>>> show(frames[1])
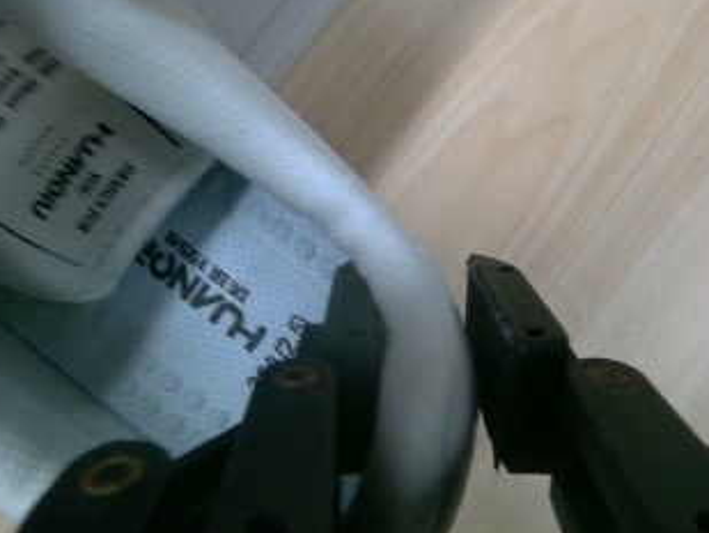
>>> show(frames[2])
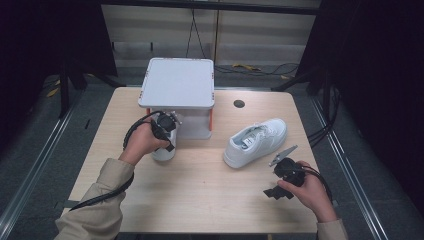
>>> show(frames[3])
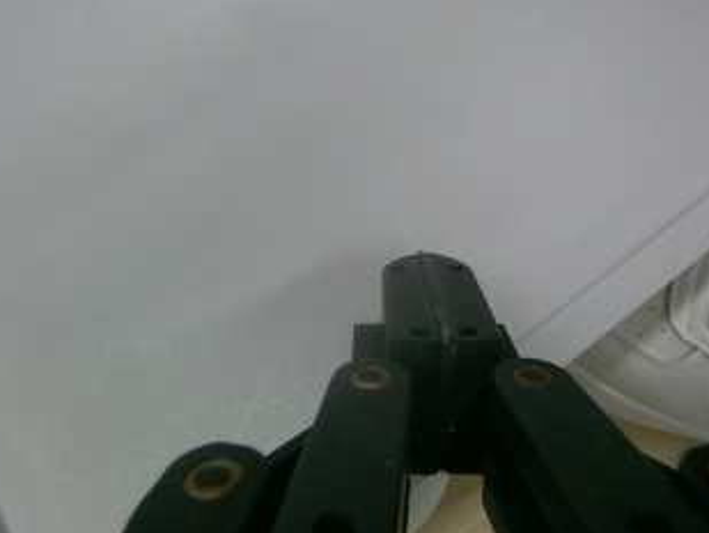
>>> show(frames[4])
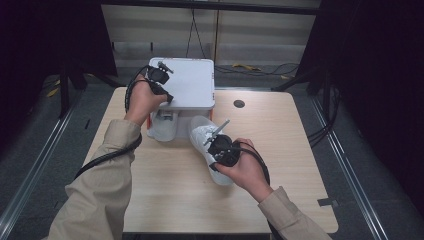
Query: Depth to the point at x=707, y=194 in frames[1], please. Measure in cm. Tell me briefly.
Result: The depth of the point at x=707, y=194 in frames[1] is 16.0cm.
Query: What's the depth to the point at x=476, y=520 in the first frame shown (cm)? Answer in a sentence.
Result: Seen from the camera, the point at x=476, y=520 in the first frame shown lies at a depth of 16.7cm.
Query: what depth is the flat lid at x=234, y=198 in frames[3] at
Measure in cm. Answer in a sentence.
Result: The depth of the flat lid at x=234, y=198 in frames[3] is 13.0cm.
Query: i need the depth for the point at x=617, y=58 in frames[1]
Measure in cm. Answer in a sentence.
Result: Along the camera's viewing axis, the point at x=617, y=58 in frames[1] is 16.1cm out.
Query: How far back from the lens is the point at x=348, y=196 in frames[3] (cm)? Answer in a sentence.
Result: The point at x=348, y=196 in frames[3] is at a depth of 12.8cm.
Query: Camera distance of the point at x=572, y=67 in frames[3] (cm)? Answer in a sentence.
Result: The depth at the point at x=572, y=67 in frames[3] is 13.2cm.
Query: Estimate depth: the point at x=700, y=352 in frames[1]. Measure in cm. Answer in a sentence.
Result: The range from the camera to the point at x=700, y=352 in frames[1] is 16.1cm.
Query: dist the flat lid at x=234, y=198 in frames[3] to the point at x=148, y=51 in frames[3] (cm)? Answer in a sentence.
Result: The real-world distance between the flat lid at x=234, y=198 in frames[3] and the point at x=148, y=51 in frames[3] is approximately 5.6cm.
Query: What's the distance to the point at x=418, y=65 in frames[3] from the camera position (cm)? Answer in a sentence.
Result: The range from the camera to the point at x=418, y=65 in frames[3] is 13.7cm.
